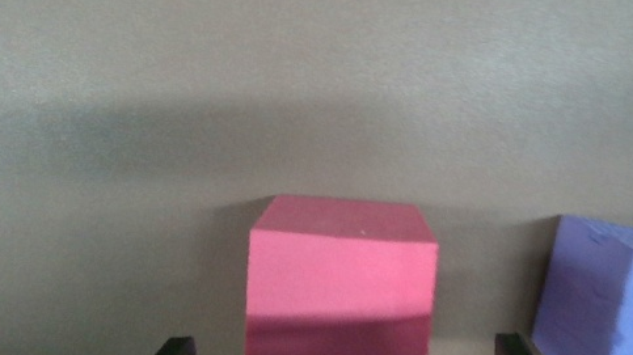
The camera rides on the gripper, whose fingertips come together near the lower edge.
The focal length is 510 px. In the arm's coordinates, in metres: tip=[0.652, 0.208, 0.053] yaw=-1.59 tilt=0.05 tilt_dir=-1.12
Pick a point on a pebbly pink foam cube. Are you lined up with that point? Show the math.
Pebbly pink foam cube: pixel (341, 282)
Spot straight below the gripper: (347, 341)
Offset right in the picture ~ -0.001 m
Offset up in the picture ~ 0.020 m
Picture right, in the arm's axes = (cos(yaw), sin(yaw)) = (cos(-1.59), sin(-1.59)) = (-0.019, -1.000)
Picture up, in the arm's axes = (-sin(yaw), cos(yaw)) = (1.000, -0.019)
Move = offset right * picture right + offset up * picture up = -0.001 * (-0.019, -1.000) + 0.020 * (1.000, -0.019) = (0.020, 0.001) m
Goal = tip + move = (0.652, 0.208) + (0.020, 0.001) = (0.672, 0.209) m
Length of the move = sqrt(0.020**2 + 0.001**2) = 0.02002 m
Lined up (within 0.02 m)? 0.02002 >= 0.02, so no
